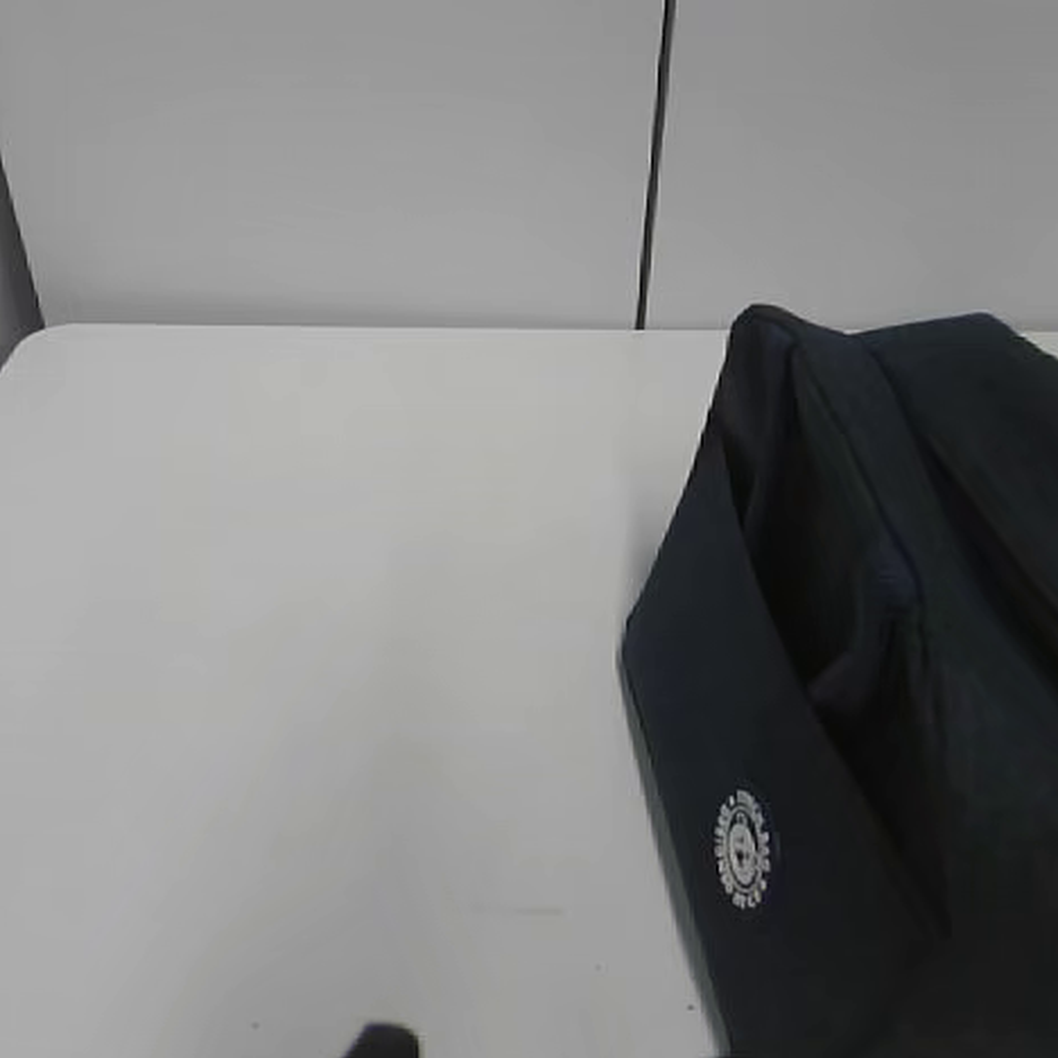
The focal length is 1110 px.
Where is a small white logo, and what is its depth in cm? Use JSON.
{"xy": [749, 848], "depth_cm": 33.8}
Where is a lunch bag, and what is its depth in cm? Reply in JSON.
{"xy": [948, 704], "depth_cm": 26.8}
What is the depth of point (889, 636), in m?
0.287
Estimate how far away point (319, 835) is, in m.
0.397
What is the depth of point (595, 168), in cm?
60.9
